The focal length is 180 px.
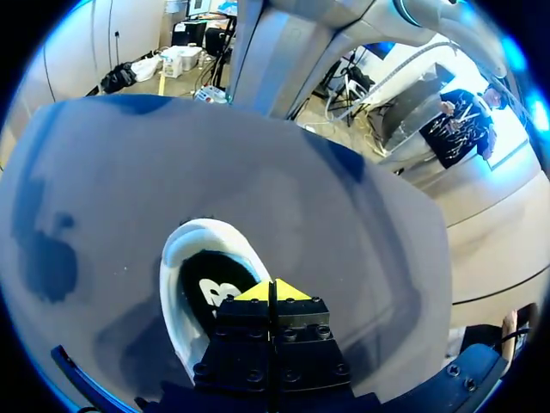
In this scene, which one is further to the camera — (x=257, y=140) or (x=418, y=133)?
(x=418, y=133)

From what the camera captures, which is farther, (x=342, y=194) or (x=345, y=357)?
(x=342, y=194)

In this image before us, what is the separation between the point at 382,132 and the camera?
2.126 metres

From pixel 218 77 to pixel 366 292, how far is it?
140.0 cm

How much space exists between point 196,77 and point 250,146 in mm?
1920

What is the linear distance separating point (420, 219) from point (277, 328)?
0.541 m

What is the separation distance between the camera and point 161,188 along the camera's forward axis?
204 millimetres

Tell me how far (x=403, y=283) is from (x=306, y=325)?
1.156 ft

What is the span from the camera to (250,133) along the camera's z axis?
288mm

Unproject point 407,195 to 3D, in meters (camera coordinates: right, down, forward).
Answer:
(0.380, -0.043, 0.412)

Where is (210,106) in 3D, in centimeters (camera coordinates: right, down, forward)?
(-11.8, -19.5, 28.5)

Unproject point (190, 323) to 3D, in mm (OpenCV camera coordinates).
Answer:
(-62, 84, 107)

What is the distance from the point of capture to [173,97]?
26.5 centimetres

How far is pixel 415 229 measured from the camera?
14.66 inches

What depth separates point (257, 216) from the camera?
0.775ft

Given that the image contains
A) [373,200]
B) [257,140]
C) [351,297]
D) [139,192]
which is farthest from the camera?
[373,200]

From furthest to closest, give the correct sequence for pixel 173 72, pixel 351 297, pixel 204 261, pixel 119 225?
pixel 173 72 → pixel 351 297 → pixel 119 225 → pixel 204 261

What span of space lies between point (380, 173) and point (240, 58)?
584mm

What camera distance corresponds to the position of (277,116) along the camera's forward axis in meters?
0.647

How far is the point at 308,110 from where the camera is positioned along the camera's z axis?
5.739 feet

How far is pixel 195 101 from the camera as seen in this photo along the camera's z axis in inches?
10.95

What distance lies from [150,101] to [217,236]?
13.28 inches

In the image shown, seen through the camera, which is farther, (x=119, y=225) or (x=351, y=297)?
(x=351, y=297)
